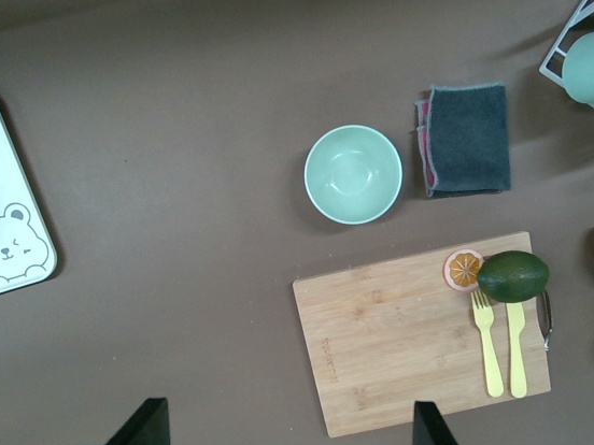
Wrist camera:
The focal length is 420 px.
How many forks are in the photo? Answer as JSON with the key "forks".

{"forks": 1}

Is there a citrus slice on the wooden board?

Yes, there is.

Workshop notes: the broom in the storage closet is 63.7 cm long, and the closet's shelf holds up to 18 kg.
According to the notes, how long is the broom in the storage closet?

The broom is 63.7 cm long.

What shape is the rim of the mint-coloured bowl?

The rim of the bowl is round.

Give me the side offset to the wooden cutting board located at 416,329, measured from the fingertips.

right: 14.7 centimeters

